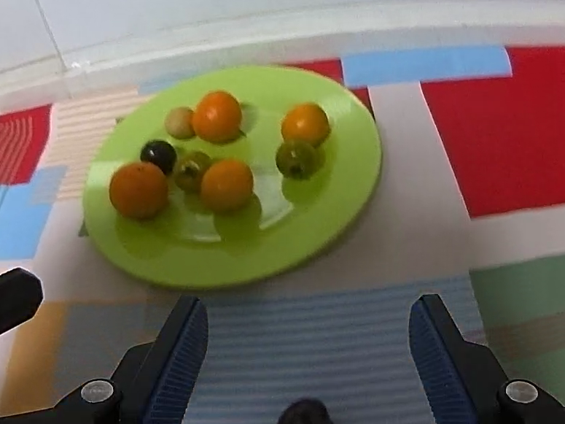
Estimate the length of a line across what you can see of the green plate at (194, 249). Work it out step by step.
Real size ≈ 21.4 cm
Opposite edges: (84, 219), (379, 135)
Apparent size = √((379 - 84)² + (219 - 135)²) = 307 px
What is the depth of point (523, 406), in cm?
6.9
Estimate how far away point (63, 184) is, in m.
0.340
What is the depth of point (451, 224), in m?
0.274
